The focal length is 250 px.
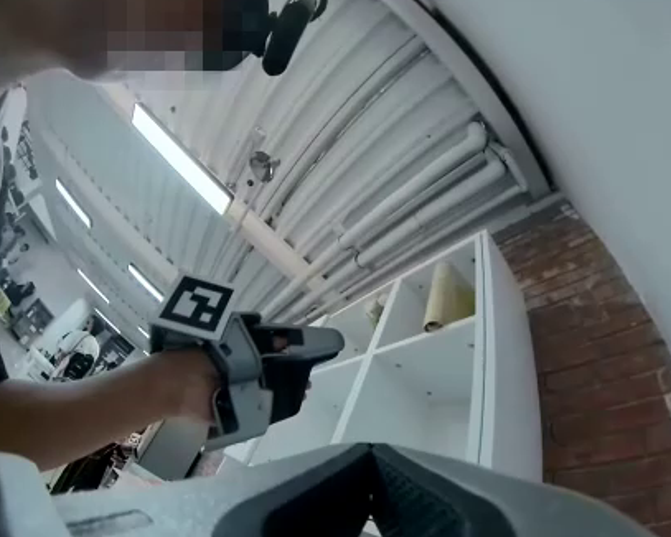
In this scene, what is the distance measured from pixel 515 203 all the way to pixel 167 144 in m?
2.365

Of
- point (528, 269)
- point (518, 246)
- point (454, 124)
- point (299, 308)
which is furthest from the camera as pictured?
point (299, 308)

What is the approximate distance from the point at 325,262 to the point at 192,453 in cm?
274.4

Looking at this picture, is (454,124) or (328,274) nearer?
(454,124)

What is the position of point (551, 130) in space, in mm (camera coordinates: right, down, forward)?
(700, -510, 628)

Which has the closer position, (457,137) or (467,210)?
(467,210)

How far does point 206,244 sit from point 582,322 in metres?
3.491

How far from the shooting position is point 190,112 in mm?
1967

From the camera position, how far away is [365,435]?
1.385 feet

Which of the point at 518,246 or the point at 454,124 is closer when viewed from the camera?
the point at 518,246

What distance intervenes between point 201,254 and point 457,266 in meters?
3.385

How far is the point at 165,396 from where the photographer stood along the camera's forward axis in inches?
7.06

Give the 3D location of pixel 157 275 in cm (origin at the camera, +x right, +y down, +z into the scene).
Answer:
(-310.1, 3.0, 400.1)

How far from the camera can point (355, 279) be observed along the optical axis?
182.5 cm

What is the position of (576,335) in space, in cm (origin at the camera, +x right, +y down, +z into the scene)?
(61.3, 14.8, 44.6)

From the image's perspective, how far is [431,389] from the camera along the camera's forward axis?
0.532 m

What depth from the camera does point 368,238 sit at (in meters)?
1.560

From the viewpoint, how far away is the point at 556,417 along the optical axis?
343 millimetres

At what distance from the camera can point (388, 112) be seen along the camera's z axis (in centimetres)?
144.5

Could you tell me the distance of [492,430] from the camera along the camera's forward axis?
8.02 inches

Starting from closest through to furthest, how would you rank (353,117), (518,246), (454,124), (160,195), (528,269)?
(528,269), (518,246), (454,124), (353,117), (160,195)

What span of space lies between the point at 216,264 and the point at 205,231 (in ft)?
1.613

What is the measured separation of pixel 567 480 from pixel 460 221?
47.47 inches
